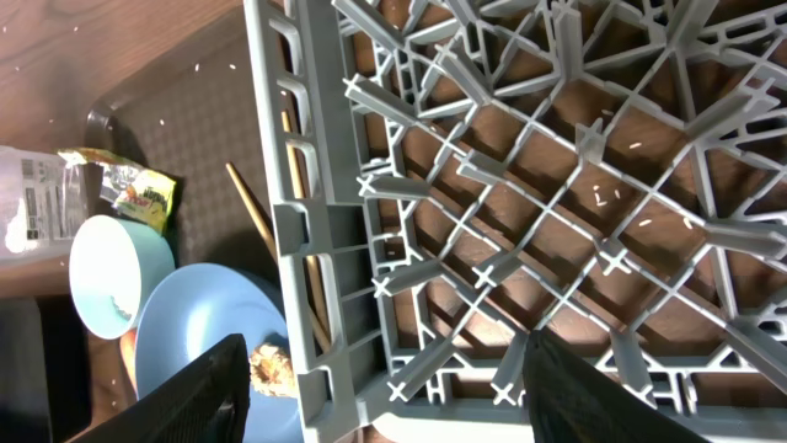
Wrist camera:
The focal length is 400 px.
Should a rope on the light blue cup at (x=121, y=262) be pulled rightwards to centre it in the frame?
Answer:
yes
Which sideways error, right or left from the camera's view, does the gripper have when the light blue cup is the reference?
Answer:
right
